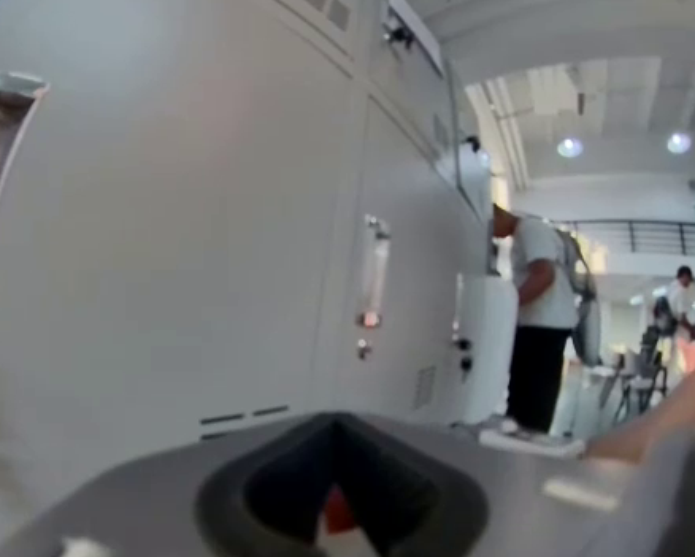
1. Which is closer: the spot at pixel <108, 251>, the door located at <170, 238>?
the spot at pixel <108, 251>
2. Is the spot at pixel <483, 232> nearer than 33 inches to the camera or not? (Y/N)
Y
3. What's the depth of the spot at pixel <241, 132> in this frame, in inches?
5.4 inches
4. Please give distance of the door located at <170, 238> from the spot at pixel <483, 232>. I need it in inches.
28.7 inches
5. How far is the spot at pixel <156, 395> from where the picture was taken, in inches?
3.9 inches
